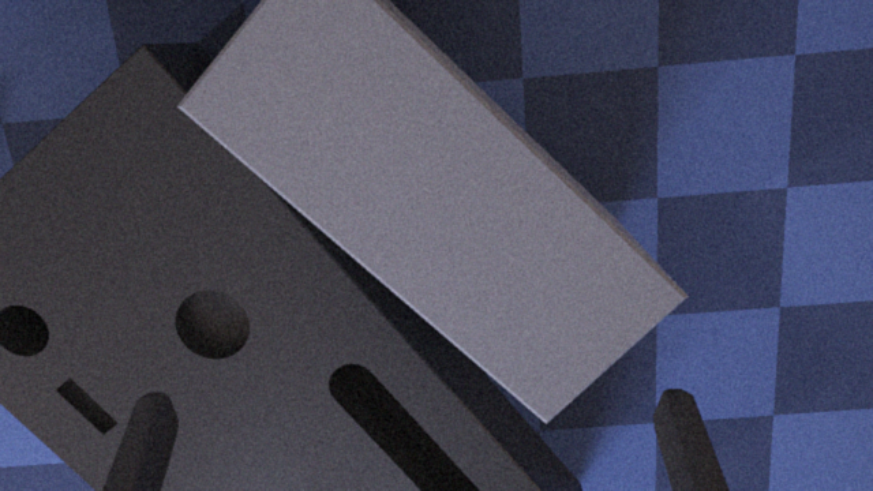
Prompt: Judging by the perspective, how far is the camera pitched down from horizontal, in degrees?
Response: approximately 73°

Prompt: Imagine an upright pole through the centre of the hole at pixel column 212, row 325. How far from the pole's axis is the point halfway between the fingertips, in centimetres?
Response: approximately 6 cm

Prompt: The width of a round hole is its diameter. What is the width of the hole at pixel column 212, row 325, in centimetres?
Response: approximately 2 cm

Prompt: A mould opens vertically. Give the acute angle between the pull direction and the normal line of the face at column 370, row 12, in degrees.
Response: approximately 0°

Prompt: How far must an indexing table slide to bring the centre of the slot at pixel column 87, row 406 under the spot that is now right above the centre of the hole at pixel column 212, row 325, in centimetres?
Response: approximately 5 cm

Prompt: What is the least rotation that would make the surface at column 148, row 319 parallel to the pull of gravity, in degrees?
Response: approximately 90°

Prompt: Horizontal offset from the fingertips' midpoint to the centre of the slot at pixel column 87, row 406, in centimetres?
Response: approximately 11 cm

